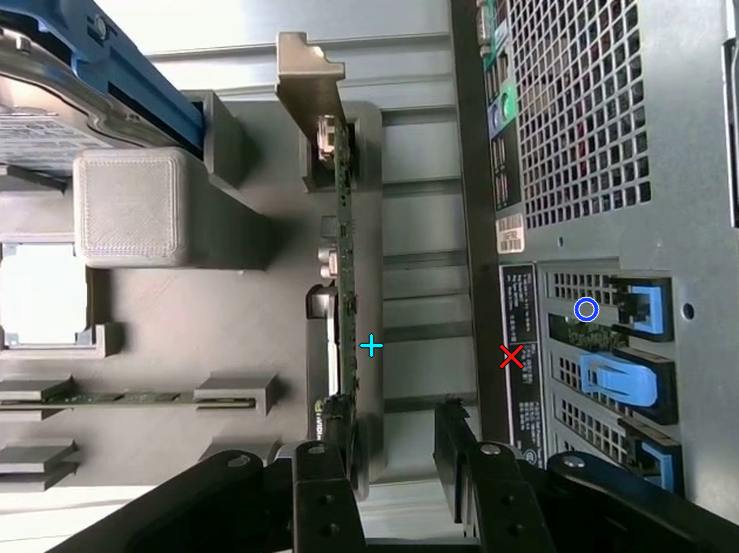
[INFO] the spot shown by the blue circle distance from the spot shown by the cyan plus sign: 109 millimeters.
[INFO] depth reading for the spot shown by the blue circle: 191 millimeters.
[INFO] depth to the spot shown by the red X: 241 millimeters.
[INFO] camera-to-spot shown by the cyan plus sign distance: 250 millimeters.
